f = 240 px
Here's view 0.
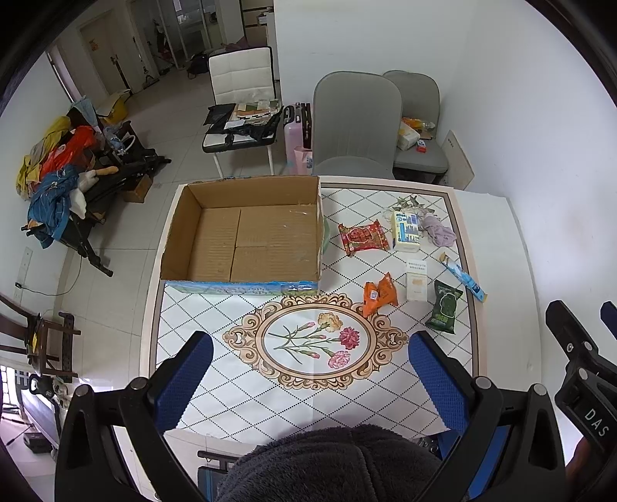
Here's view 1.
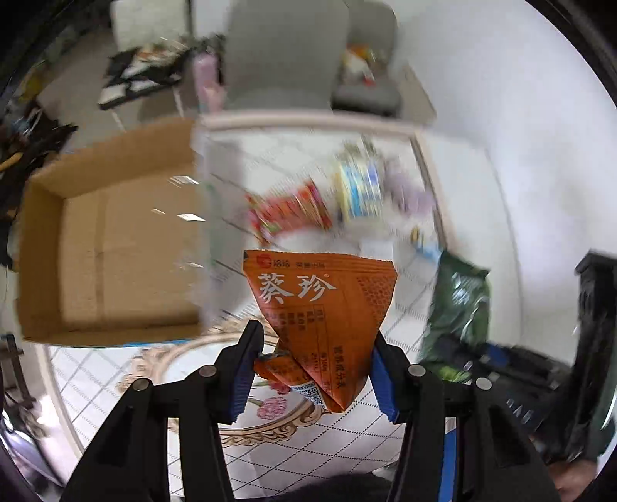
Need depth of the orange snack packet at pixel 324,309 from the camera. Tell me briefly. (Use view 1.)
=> About 9.9 centimeters.
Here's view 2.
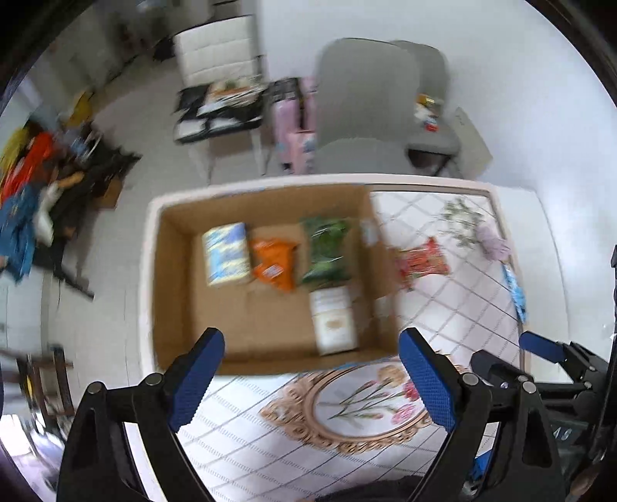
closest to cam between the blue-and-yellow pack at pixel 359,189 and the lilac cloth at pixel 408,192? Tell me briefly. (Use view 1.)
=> The blue-and-yellow pack is nearer the lens.
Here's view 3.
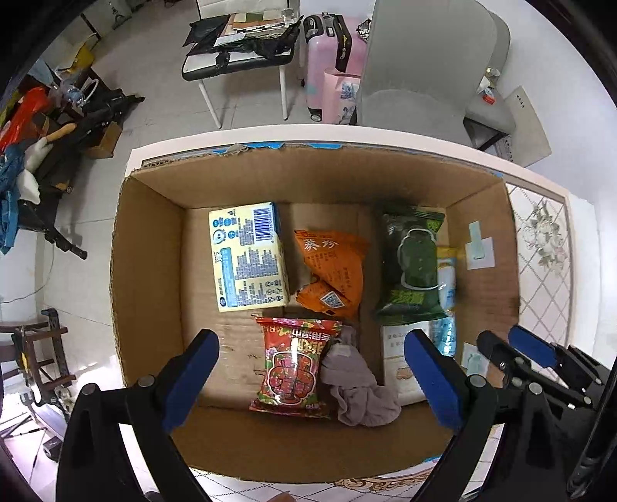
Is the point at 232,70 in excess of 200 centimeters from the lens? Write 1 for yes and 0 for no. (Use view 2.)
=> 0
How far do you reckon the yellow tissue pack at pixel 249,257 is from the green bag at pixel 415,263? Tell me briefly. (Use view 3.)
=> About 14.9 centimeters apart.
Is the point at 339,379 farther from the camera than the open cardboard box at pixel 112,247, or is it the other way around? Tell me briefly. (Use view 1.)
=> The open cardboard box at pixel 112,247 is further.
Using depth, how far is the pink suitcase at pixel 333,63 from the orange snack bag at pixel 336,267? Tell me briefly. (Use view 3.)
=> About 83.7 centimeters.
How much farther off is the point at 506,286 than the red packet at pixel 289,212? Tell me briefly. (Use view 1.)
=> The point at 506,286 is farther by 10.0 centimeters.
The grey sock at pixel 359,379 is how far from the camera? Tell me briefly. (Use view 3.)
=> Somewhere near 20.3 centimeters.
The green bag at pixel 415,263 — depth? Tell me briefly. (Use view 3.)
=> I'd say 20.3 centimeters.
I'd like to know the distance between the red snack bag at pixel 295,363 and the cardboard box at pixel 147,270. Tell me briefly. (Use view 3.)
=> Around 16.8 centimeters.
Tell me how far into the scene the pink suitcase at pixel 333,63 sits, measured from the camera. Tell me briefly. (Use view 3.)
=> 62.4 centimeters, roughly.
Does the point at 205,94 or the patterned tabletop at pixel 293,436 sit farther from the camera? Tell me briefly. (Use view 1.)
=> The point at 205,94 is further away.
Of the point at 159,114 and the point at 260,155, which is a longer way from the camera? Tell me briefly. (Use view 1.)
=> My answer is the point at 159,114.
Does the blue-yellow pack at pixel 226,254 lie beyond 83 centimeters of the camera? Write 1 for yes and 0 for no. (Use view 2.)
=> 0
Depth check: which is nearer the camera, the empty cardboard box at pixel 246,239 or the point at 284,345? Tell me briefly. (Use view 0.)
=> That's the point at 284,345.
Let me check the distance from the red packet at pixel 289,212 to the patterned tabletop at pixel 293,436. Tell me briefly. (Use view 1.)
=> approx 35.0 centimeters
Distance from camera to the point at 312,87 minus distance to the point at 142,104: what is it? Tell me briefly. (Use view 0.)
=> That's about -119.5 centimeters.
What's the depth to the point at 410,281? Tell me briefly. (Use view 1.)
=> Somewhere near 37.6 centimeters.
